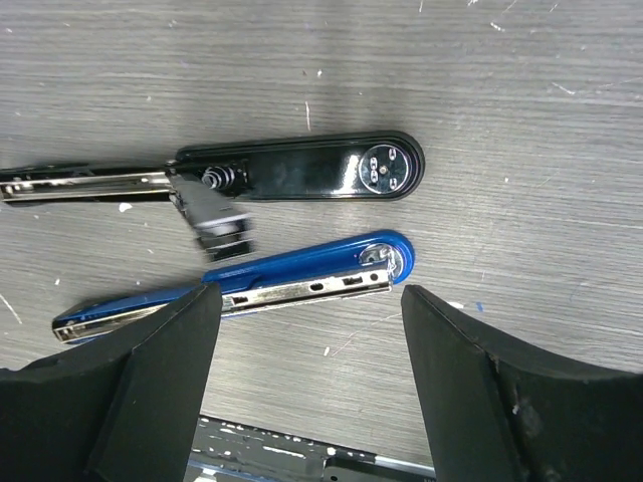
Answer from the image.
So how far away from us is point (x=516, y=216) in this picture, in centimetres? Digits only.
23.5
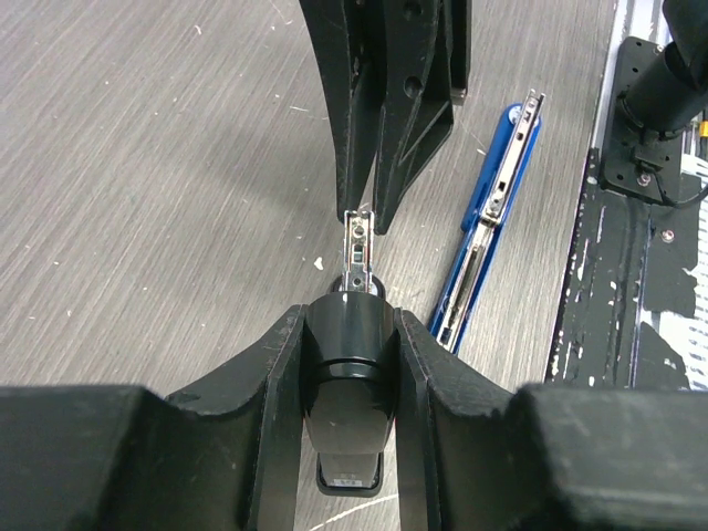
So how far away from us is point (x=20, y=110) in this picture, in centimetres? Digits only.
37.0
